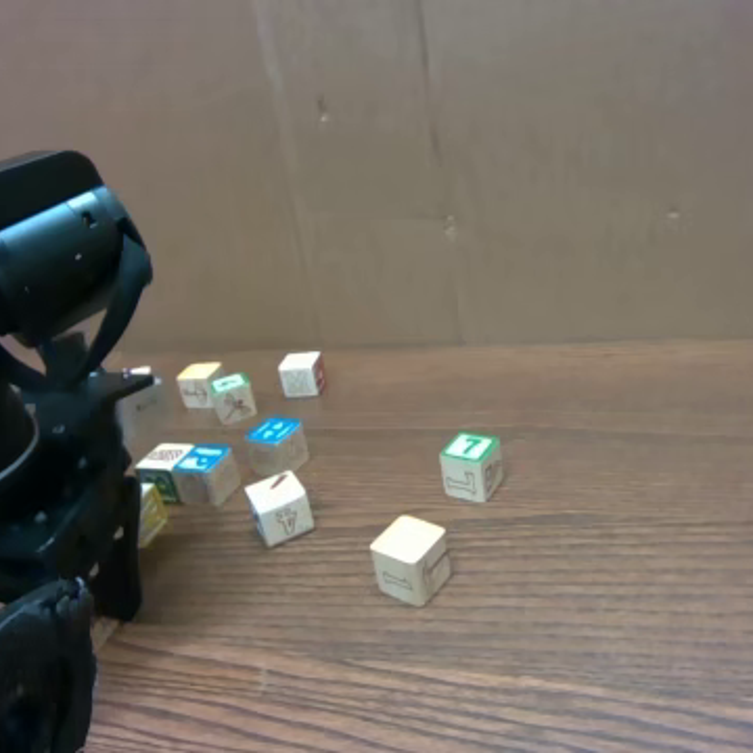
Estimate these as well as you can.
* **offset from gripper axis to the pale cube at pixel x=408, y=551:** left: 0.023 metres, down: 0.154 metres
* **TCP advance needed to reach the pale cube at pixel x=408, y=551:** 0.205 metres
